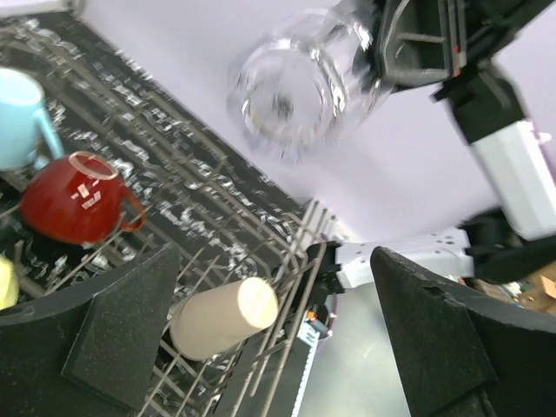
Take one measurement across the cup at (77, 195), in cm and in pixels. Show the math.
Physical span ≈ 11.0 cm
Opposite edges: (65, 155), (92, 242)
Apparent span = √((92 − 65)² + (242 − 155)²) = 91 px
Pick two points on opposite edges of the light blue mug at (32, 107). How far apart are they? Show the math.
Physical span ≈ 11.1 cm
Opposite edges: (32, 77), (32, 163)
Apparent span = 163 − 77 = 86 px
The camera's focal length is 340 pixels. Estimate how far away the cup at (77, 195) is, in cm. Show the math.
Depth = focal length × physical span ÷ apparent span = 340 × 11.0 ÷ 91 = 41.1 cm
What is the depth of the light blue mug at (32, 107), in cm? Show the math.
Depth = focal length × physical span ÷ apparent span = 340 × 11.1 ÷ 86 = 43.9 cm
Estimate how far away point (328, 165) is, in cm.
83.1
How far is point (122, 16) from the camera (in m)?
0.767
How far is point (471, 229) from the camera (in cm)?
47.6
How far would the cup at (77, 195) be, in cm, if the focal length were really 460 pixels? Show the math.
Depth = focal length × physical span ÷ apparent span = 460 × 11.0 ÷ 91 = 55.6 cm
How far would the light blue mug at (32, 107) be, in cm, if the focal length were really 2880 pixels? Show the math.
Depth = focal length × physical span ÷ apparent span = 2880 × 11.1 ÷ 86 = 371.7 cm
